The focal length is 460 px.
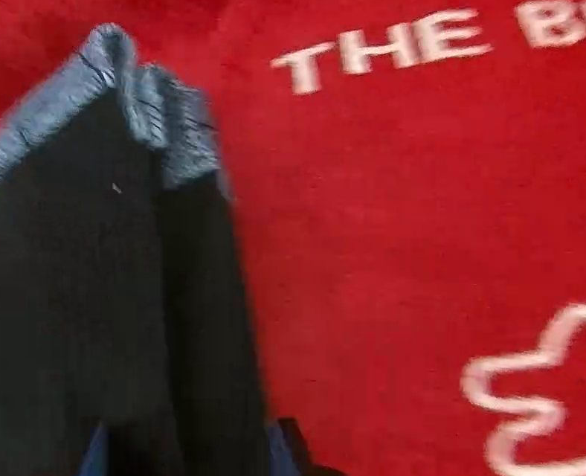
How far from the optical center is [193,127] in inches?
6.51

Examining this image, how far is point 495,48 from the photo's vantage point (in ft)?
0.559

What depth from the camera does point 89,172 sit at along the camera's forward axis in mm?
142

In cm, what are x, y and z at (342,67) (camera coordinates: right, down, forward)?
(2.5, -7.5, 19.2)

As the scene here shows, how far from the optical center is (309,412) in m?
0.157

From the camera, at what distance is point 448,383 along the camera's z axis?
14.3 centimetres

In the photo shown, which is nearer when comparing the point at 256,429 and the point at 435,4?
the point at 256,429

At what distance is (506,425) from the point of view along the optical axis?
0.132 m

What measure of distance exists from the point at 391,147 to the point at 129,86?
0.100m

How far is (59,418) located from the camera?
4.75 inches

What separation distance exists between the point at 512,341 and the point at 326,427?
73 millimetres

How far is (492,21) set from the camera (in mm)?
174

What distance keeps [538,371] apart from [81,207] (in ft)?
0.533

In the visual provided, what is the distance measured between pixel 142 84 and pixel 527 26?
165mm

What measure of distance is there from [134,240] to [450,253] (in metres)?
0.107

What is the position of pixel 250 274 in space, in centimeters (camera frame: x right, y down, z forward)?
(-1.7, 1.5, 18.2)

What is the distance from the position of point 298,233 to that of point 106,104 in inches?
3.42

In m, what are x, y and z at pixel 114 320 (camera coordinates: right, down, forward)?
(-0.052, 0.024, 0.125)

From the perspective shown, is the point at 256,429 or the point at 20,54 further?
the point at 20,54

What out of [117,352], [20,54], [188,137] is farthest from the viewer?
[20,54]

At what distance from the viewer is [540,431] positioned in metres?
0.127

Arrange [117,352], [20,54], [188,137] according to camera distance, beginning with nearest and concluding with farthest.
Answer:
[117,352]
[188,137]
[20,54]

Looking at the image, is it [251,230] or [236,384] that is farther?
[251,230]
